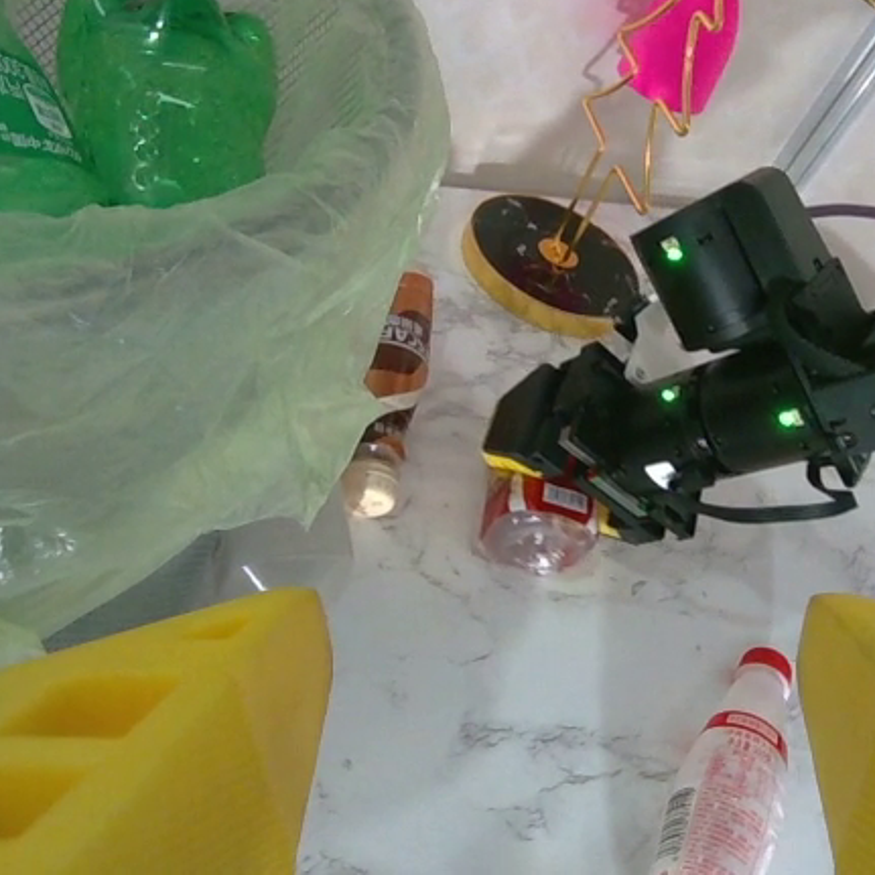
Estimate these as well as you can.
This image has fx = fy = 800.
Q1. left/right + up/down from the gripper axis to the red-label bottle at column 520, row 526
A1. Move the gripper 25 millimetres to the left and 198 millimetres down.

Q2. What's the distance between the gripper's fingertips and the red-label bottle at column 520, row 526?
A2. I estimate 326 millimetres.

